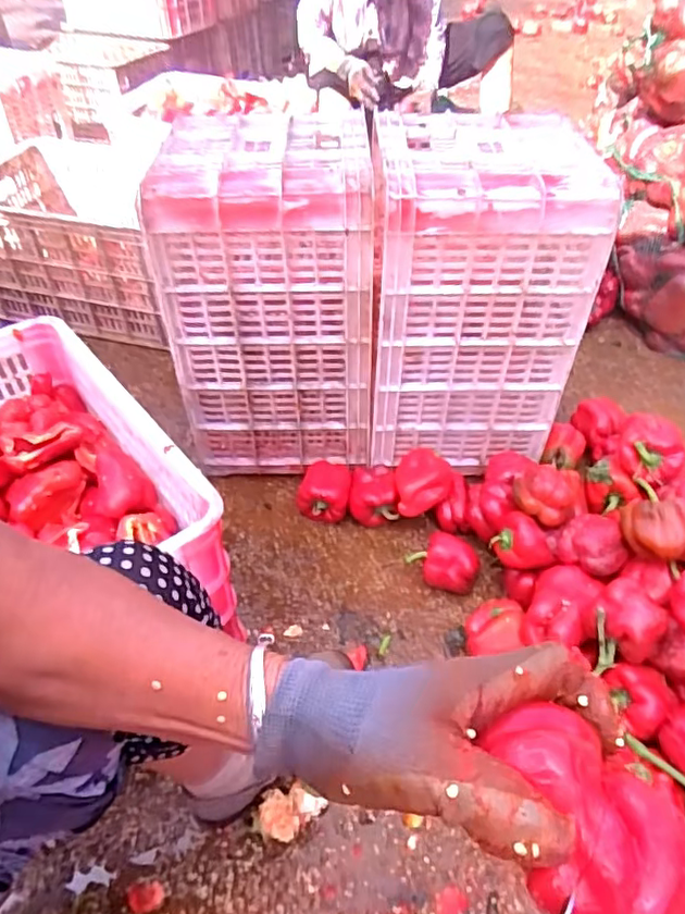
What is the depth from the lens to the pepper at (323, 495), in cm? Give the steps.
Edges: (325, 460), (325, 523)
True size across the line of sight ≈ 10.5 cm
Size in pixels = 523 − 460 = 63 px
Focal length ≈ 610 px
Distance = focal length × true size ÷ size in pixels = 610 × 10.5 ÷ 63 = 101.7 cm
